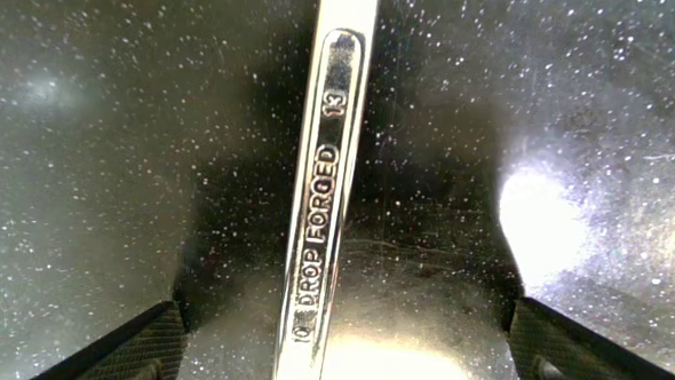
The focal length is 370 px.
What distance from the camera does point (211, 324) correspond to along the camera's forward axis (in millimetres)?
87

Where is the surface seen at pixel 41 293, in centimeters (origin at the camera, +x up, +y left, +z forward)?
(-2.6, 7.6, 9.4)

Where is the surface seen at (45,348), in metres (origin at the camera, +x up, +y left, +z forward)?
(-0.042, 0.078, 0.098)

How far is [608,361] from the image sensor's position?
0.201 feet

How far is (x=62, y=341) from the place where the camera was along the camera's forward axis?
9.8 centimetres

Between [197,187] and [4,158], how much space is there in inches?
1.78

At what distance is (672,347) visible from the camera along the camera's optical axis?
93mm

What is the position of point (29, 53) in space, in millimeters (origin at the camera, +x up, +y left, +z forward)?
(29, 66, 78)

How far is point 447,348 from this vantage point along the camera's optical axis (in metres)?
0.095

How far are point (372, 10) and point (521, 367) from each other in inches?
3.46

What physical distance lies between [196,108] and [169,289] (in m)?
0.046

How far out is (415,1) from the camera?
73 mm

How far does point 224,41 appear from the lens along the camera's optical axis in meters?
0.076

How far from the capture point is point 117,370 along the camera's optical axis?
0.065m

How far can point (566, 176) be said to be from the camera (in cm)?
8.2

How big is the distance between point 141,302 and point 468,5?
0.102m

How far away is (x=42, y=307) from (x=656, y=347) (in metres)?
0.156

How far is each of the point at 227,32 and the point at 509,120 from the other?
0.062 meters
